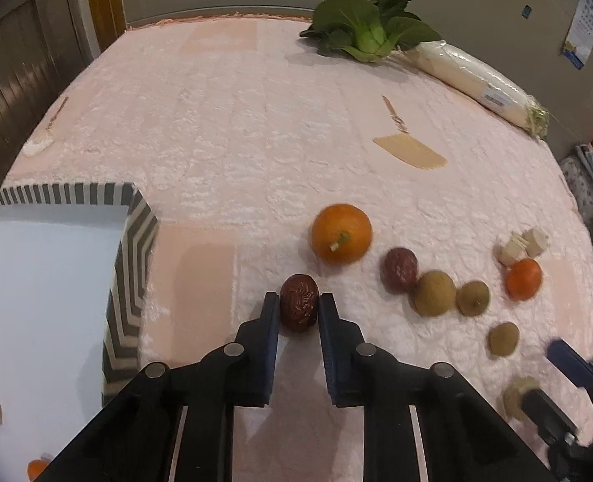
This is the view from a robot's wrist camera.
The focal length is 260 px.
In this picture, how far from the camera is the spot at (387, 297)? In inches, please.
5.5 in
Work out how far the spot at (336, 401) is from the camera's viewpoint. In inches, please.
2.6 in
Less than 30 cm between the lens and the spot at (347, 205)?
yes
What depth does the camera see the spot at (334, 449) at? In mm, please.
100 mm
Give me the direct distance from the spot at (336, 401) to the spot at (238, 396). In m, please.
0.029 m
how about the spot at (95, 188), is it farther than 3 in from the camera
yes
